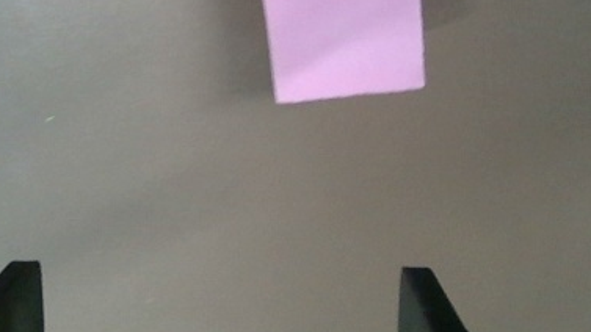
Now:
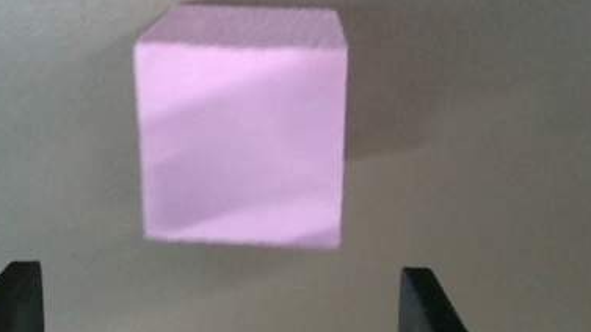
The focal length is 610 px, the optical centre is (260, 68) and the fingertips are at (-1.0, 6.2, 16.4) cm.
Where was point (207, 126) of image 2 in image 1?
[318, 6]
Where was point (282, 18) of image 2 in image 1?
out of view
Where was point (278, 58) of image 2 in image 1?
out of view
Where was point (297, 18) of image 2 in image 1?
out of view
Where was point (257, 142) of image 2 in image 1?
[356, 13]
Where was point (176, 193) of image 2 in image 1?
[298, 62]
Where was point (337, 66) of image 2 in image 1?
out of view
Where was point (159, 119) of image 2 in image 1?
[281, 8]
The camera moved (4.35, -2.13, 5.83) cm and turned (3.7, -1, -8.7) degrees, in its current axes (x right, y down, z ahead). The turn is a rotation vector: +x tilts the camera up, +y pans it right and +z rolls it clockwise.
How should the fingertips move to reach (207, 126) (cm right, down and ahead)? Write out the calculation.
In image 1: (318, 6)
Lens distortion: small
Corrected for the turn = (318, 6) rotated by (-3.7, 1, 8.7) degrees = (334, 56)
Disparity in x = 334 - 207 = 127 px
Pixels from centre = 334 - 260 = 74 px
Depth = (focal length * move right - pixels from centre * move ahead) / disparity = (610 * 4.35 - 74 * 5.83) / 127 = (2653.5 - 431.42) / 127 = 2222.08 / 127 = 17.5 cm
Right of the camera = (x - centre x) * depth / focal length = (207 - 260) * 17.5 / 610 = -1.5 cm
Down from the camera = (y - centre y) * depth / focal length = (126 - 68) * 17.5 / 610 = 1.7 cm
From the fingertips = (right, down, depth) - fingertips = (-1.5, 1.7, 17.5) - (-1.0, 6.2, 16.4) = (-0.5, -4.5, 1.1) cm
Is that point where the fingertips would close? no
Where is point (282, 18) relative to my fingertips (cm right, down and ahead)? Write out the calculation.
In image 1: out of view, so can't triangulate
Estimated depth ~ 20.7 cm
Right of the camera = (x - centre x) * depth / focal length = (282 - 260) * 20.7 / 610 = 0.7 cm
Down from the camera = (y - centre y) * depth / focal length = (18 - 68) * 20.7 / 610 = -1.7 cm
From the fingertips = (right, down, depth) - fingertips = (0.7, -1.7, 20.7) - (-1.0, 6.2, 16.4) = (1.7, -7.9, 4.3) cm
Is that point where the fingertips would close? no
